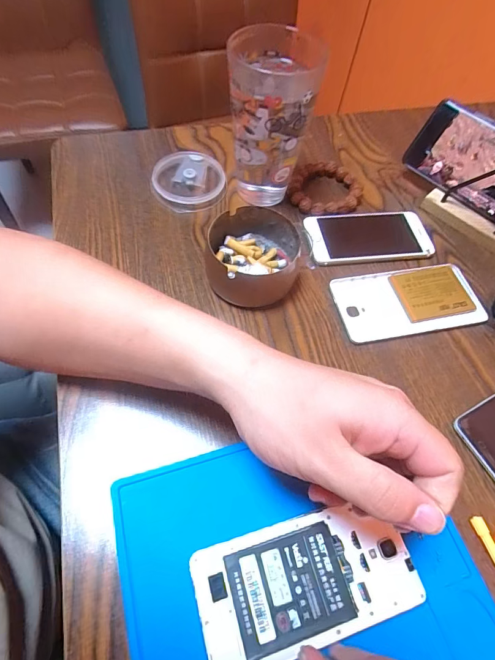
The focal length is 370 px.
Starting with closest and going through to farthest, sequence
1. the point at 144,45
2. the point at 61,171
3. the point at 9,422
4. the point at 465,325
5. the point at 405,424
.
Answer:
the point at 405,424 → the point at 465,325 → the point at 61,171 → the point at 9,422 → the point at 144,45

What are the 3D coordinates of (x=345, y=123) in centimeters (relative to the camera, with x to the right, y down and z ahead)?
(13.7, -28.7, 51.0)

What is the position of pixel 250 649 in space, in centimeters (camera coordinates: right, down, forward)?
(0.2, 19.0, 21.8)

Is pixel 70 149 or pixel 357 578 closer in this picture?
pixel 357 578

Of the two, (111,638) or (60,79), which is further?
(60,79)

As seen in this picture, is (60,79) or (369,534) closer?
(369,534)

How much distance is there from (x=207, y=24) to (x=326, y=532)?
3.934 feet

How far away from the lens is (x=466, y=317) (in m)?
0.359

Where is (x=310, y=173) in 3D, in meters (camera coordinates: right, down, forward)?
(0.077, -0.189, 0.444)

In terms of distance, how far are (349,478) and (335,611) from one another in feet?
0.406

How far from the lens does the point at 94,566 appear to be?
0.786 feet

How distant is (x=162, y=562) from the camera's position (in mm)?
241

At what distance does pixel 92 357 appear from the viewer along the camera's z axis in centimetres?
24.4

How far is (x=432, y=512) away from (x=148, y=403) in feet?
0.689

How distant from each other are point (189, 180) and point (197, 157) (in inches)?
1.57

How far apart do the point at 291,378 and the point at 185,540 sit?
0.474ft

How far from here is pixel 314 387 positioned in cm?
18.5

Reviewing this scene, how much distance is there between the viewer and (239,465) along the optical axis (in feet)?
0.895

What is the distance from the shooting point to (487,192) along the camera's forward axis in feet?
1.335

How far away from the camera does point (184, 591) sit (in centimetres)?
23.4

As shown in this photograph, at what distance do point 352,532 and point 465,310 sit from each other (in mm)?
240

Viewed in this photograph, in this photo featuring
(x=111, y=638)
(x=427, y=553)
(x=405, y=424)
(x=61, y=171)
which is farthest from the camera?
(x=61, y=171)

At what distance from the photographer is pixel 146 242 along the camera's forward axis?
14.86 inches
